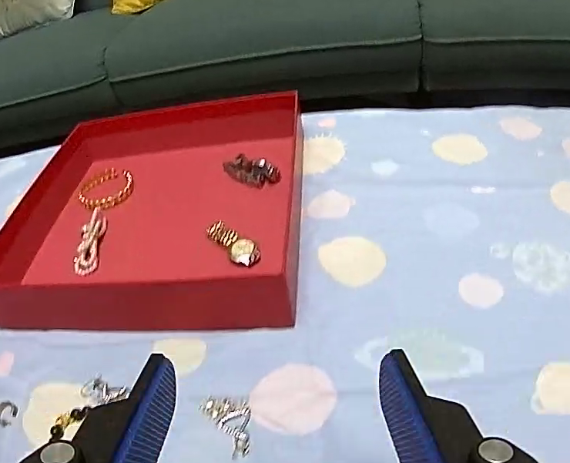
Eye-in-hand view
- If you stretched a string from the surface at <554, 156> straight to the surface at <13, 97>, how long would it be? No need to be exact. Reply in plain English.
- The segment joining the surface at <554, 156> and the surface at <13, 97> has a length of 117 cm.
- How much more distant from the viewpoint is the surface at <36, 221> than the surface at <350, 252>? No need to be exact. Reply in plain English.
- The additional distance from the camera to the surface at <36, 221>, beyond the surface at <350, 252>, is 5 cm.
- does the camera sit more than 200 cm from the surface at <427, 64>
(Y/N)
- N
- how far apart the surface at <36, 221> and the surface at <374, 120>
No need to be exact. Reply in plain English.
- The direct distance between the surface at <36, 221> and the surface at <374, 120> works out to 34 cm.
